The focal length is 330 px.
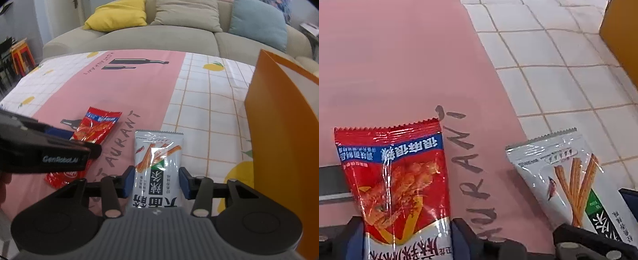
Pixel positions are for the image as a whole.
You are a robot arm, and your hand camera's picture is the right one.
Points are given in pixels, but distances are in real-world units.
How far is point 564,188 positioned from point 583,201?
0.013 m

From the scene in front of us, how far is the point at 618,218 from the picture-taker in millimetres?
180

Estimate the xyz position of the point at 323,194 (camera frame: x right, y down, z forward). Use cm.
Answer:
(-8.7, 3.7, 17.0)

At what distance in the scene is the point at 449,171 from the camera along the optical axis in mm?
197

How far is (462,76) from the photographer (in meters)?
0.249

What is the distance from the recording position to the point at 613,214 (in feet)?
0.595

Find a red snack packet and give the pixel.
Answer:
(396,178)

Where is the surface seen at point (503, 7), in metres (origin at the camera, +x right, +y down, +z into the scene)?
(0.029, -0.124, 0.326)

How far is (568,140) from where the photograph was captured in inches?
8.26

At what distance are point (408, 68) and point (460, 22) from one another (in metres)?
0.082

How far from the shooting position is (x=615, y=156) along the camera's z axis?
23.5 centimetres

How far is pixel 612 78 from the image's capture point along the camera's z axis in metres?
0.292

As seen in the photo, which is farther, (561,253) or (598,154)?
(598,154)

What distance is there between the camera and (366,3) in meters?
0.289

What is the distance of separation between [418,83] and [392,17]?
0.285ft

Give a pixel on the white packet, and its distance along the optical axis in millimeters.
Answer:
[564, 178], 189 millimeters

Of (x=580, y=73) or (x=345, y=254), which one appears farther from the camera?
(x=580, y=73)

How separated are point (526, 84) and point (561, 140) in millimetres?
66

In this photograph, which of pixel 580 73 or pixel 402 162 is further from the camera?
pixel 580 73

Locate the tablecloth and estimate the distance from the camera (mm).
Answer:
[320, 71], 225 mm
